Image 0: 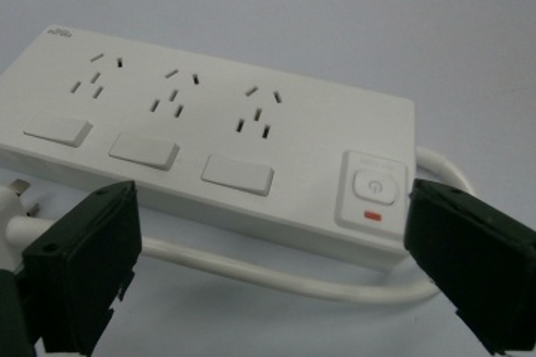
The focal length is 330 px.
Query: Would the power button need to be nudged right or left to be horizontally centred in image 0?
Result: left
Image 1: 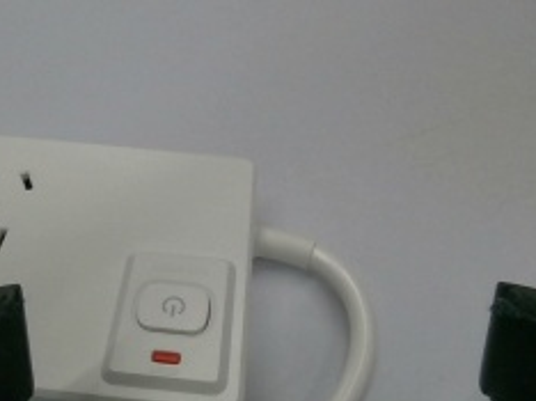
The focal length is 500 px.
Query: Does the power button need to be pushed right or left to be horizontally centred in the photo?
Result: right
